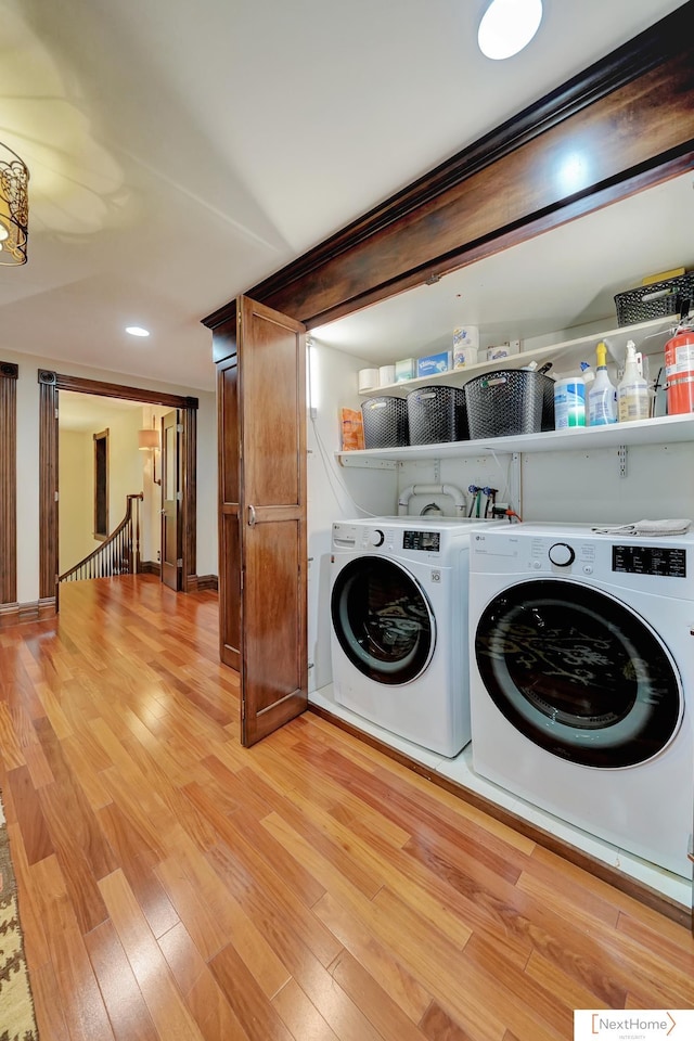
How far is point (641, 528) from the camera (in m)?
1.21
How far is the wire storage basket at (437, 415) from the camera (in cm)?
193.7
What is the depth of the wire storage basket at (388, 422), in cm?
215.6
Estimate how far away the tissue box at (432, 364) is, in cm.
214.1
